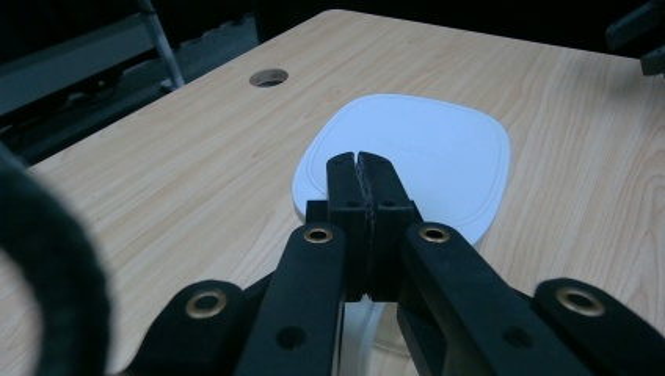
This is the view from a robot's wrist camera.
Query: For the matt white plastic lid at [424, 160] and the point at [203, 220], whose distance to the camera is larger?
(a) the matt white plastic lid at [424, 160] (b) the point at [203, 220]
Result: b
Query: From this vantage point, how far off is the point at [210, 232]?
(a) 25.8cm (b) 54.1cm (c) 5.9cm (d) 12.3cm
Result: a
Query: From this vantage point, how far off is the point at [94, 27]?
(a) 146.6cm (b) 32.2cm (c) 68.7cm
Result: a
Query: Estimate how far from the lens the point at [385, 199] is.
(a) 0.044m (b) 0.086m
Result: b
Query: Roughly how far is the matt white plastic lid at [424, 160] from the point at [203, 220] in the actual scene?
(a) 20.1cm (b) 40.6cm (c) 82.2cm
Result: a
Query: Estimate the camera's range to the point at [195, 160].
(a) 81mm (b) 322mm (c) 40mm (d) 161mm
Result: b
